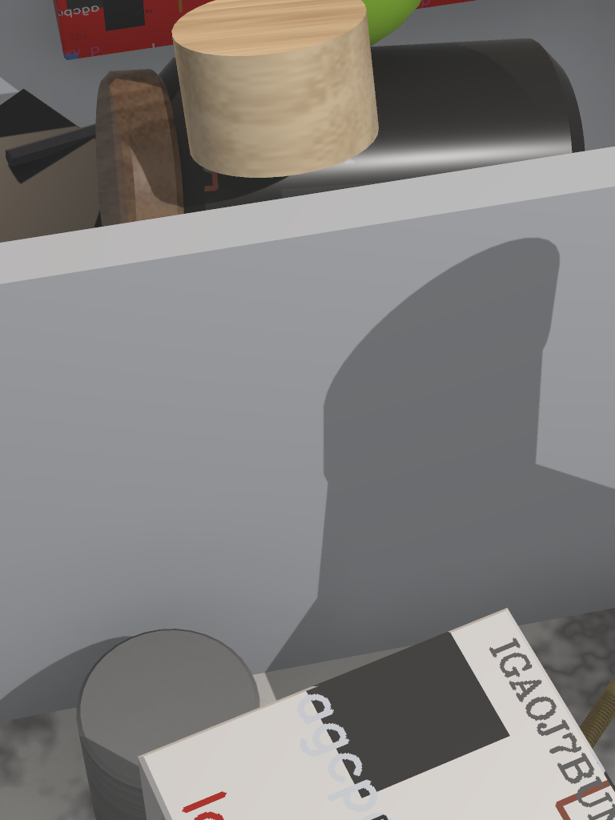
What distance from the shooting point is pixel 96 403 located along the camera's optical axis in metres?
0.438

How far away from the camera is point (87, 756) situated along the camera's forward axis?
482 millimetres

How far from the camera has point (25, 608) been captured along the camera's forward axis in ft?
1.626

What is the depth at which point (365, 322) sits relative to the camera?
17.16 inches

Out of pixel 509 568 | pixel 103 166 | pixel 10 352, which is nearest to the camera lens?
pixel 10 352

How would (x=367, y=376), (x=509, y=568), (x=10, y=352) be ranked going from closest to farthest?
(x=10, y=352), (x=367, y=376), (x=509, y=568)

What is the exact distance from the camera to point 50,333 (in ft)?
1.369

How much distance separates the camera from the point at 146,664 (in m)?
0.492

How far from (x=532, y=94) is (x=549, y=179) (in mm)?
146

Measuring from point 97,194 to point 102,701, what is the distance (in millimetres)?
188

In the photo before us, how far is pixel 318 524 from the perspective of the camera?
0.493m

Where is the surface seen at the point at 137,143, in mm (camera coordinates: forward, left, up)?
(537, 45, 70)

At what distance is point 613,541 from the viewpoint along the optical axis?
1.733ft

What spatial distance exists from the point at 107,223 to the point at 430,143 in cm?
9.7

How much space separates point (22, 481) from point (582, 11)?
0.324 m

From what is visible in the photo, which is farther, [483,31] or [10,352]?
[483,31]

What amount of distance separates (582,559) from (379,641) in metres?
0.058

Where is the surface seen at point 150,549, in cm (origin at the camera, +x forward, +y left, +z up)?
(48.7, 3.7, -3.3)

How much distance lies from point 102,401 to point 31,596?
7.4cm

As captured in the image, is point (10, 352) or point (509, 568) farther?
point (509, 568)

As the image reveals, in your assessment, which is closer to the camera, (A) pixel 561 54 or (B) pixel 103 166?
(B) pixel 103 166

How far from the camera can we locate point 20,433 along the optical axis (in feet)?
1.448

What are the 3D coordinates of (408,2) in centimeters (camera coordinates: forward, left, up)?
(54.4, -2.7, 10.8)
